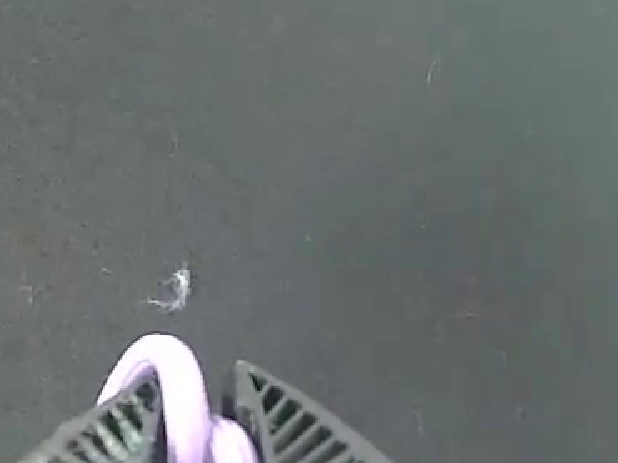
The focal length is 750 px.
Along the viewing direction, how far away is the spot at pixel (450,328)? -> 28.8 centimeters
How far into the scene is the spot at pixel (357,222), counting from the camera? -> 29.6 centimeters
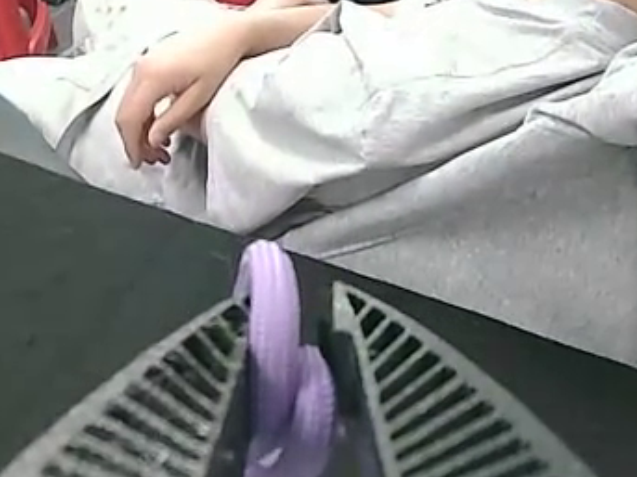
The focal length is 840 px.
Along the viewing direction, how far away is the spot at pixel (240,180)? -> 60.4 centimeters
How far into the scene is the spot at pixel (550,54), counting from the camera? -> 52.8 centimeters
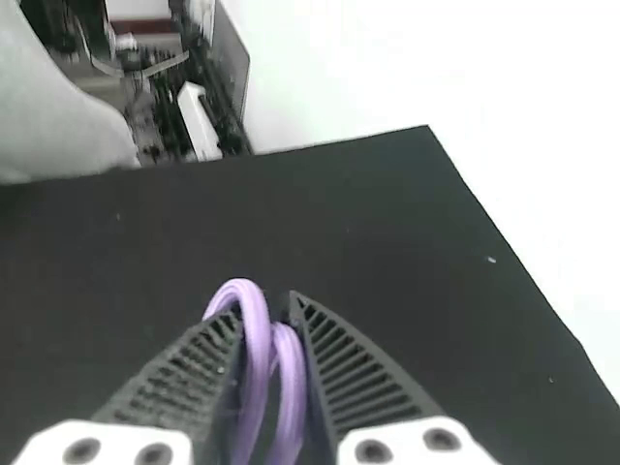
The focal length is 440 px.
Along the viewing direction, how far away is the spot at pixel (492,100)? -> 39.0 centimeters
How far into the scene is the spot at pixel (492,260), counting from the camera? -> 39.5 centimeters
